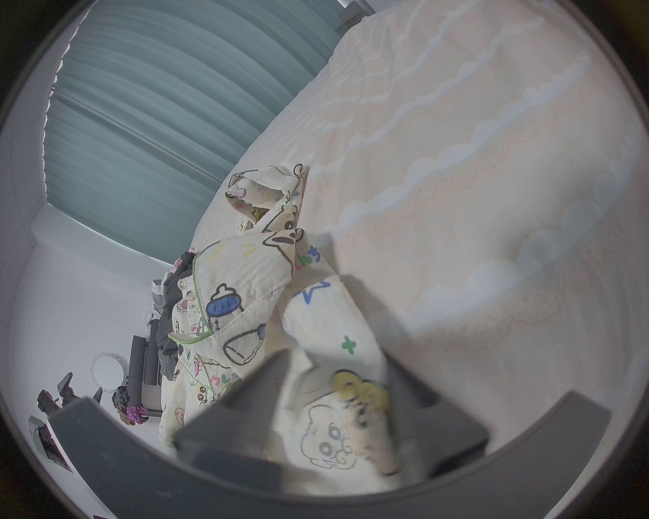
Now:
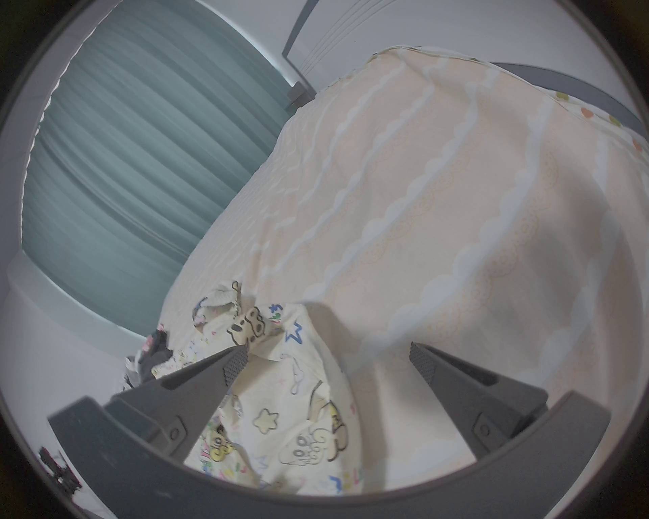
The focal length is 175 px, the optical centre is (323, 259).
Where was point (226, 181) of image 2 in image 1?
[266, 105]
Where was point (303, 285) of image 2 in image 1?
[434, 145]
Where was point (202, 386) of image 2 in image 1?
on the gripper
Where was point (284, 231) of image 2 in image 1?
[376, 104]
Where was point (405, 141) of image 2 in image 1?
out of view
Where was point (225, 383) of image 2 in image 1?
on the gripper
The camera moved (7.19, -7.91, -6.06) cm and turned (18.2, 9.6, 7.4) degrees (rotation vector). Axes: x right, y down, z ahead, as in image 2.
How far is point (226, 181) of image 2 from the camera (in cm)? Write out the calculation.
Match in image 1: (266, 105)
Lens distortion: too large to triangulate
Depth by eye: about 124.2 cm
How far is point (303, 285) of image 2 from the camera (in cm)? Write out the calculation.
Match in image 1: (434, 145)
Lens distortion: too large to triangulate
Depth by eye: about 18.7 cm
